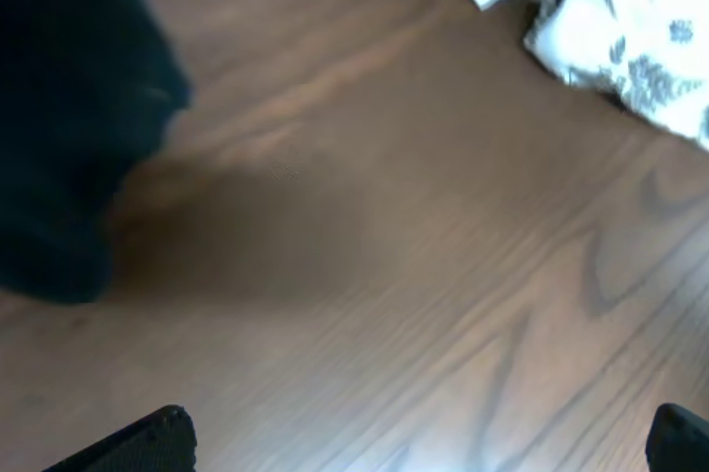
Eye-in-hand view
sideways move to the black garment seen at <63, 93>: 18.5 cm left
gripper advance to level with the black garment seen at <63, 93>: 19.4 cm
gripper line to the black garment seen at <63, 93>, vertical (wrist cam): 4.2 cm up
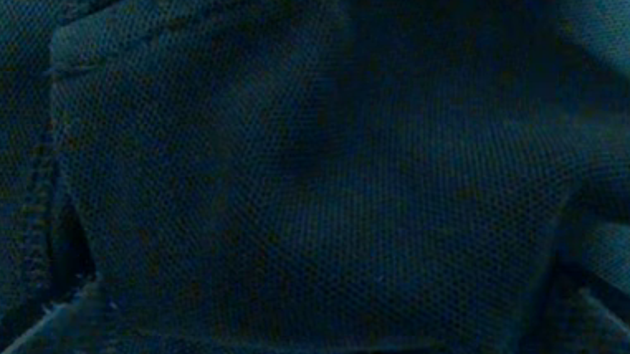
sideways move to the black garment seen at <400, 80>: 1.5 cm right
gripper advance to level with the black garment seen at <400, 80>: 1.8 cm
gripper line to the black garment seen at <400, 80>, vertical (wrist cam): 3.4 cm up
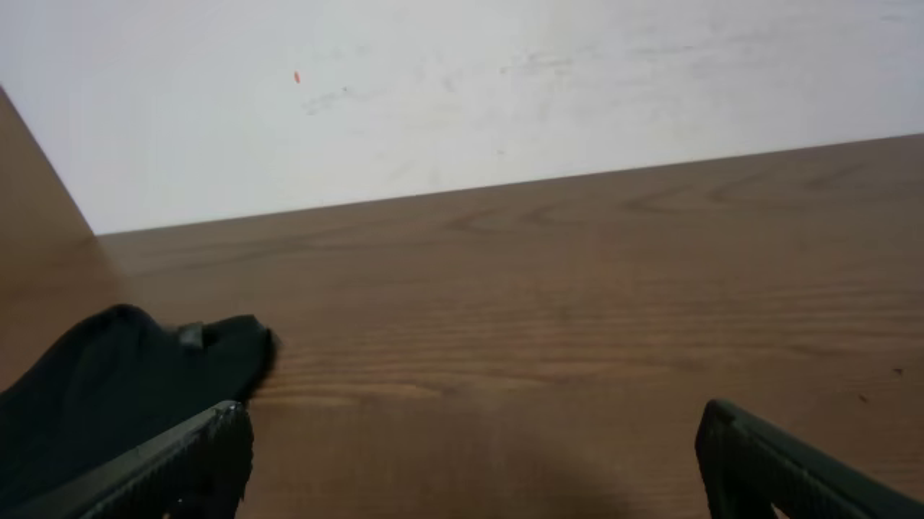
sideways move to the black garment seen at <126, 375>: 24.1 cm left
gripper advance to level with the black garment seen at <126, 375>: 18.9 cm
